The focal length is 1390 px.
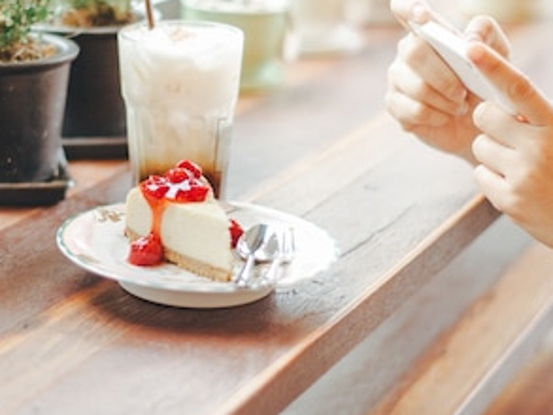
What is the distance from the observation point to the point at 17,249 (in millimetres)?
1310

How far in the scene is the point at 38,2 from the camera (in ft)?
4.52

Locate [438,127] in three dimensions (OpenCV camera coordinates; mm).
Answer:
(182, -90, 1584)

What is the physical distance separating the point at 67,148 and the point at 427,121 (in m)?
0.41

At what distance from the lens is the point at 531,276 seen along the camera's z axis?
7.28 feet

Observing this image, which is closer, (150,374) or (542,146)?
(150,374)

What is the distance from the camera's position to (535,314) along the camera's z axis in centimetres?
201

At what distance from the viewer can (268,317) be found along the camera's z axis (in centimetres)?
119

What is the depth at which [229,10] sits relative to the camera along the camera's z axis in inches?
74.3

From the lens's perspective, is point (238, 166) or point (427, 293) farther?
point (427, 293)

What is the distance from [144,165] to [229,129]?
0.10m

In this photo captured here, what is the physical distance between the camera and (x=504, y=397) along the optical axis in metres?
2.19

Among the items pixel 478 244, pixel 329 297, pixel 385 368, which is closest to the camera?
pixel 329 297

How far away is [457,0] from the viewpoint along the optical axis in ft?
8.32

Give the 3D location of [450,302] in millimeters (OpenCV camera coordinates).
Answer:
(260, 143, 2118)

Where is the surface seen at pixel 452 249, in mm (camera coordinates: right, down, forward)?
(183, 44, 1476)

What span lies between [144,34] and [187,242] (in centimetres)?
29

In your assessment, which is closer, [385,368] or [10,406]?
[10,406]

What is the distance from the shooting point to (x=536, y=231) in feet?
4.58

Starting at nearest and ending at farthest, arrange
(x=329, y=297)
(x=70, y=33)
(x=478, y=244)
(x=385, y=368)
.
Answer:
(x=329, y=297) < (x=70, y=33) < (x=385, y=368) < (x=478, y=244)

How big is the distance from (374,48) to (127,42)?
3.04ft

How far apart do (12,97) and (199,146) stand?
19 centimetres

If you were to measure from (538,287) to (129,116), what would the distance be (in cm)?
93
